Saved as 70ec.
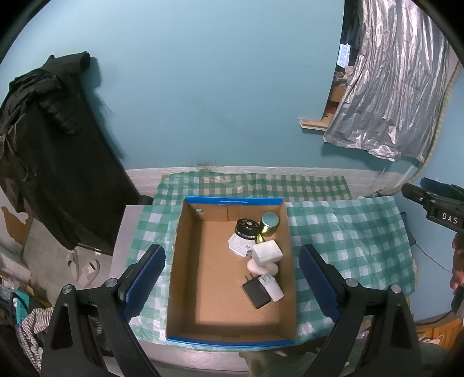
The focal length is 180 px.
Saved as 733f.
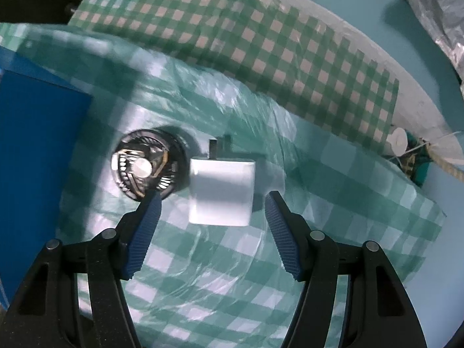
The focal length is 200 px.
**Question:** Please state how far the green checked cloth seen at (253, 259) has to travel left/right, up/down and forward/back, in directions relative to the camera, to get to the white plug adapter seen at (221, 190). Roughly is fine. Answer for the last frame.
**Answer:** Left 3 centimeters, up 8 centimeters, back 3 centimeters

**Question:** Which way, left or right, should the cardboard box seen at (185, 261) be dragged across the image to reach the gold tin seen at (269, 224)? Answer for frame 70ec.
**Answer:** Right

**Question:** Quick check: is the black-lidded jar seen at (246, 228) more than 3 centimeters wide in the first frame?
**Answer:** Yes

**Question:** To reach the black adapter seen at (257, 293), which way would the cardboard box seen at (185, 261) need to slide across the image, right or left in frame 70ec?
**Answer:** Right

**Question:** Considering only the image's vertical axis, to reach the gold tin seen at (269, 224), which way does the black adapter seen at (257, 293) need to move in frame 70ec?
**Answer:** Up

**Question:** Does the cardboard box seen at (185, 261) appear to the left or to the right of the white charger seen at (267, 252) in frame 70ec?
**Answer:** Left

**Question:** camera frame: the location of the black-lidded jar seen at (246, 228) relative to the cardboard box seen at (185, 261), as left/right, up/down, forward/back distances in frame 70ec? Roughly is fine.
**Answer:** Right 14 centimeters, up 8 centimeters, forward 3 centimeters

